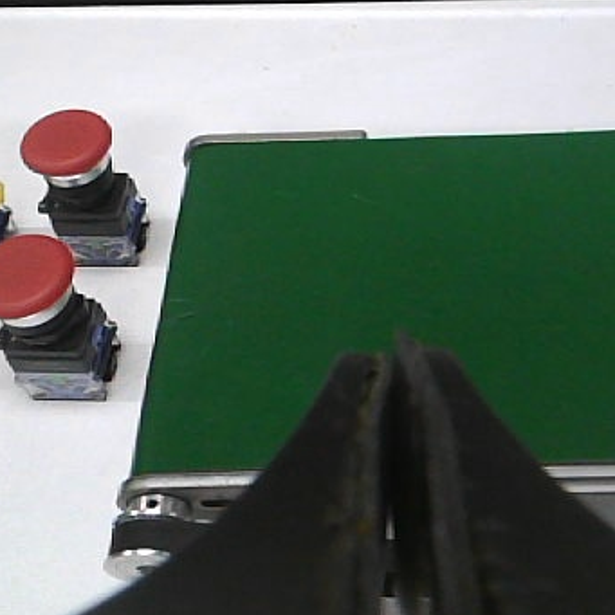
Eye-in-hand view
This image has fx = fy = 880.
- Give me the depth of the red button cap at (64, 145). In centimeters, please.
- 37.7 cm
- How wide must the gripper open to fit around the red button cap at (64, 145)? In centimeters, please.
- 3.7 cm
